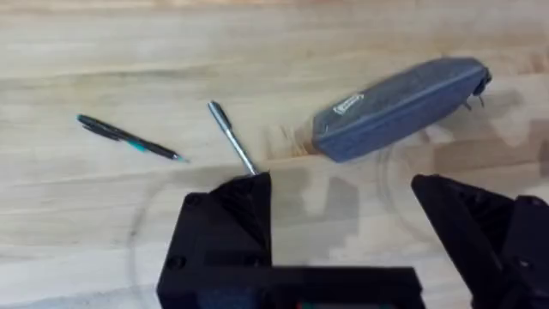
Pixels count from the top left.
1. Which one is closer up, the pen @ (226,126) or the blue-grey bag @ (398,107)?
the blue-grey bag
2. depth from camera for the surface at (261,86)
43.1 cm
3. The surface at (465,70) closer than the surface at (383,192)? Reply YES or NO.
YES
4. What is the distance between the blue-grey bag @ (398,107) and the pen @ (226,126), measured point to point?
21.0 cm
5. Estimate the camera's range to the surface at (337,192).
42.5 cm
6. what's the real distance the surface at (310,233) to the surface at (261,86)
21.1 cm
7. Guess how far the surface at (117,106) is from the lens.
40.7 cm
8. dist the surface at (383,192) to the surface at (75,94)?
42.8 cm
